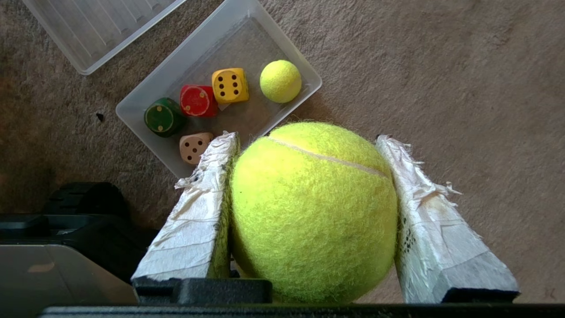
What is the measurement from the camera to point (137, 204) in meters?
0.525

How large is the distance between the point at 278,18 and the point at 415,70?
247 mm

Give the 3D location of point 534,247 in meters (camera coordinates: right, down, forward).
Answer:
(0.488, 0.168, 0.545)

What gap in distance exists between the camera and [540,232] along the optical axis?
539mm

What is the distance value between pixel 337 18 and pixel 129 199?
1.601ft

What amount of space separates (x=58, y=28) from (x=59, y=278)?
41.0cm

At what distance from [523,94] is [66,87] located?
0.796 m

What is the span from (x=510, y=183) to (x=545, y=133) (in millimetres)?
105

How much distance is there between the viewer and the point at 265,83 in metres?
0.434

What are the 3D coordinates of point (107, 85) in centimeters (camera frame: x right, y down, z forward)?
(-30.4, -13.0, 48.9)

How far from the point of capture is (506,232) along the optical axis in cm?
53.8

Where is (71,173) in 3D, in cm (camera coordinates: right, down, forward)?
(-38.8, 2.4, 51.7)

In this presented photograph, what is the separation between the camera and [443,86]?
48.5 cm

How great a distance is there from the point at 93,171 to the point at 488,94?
2.352 ft

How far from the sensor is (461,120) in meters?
0.495

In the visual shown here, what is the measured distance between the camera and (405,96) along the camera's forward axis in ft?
1.599

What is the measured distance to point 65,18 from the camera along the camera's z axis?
18.37 inches

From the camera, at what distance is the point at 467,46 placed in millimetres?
474
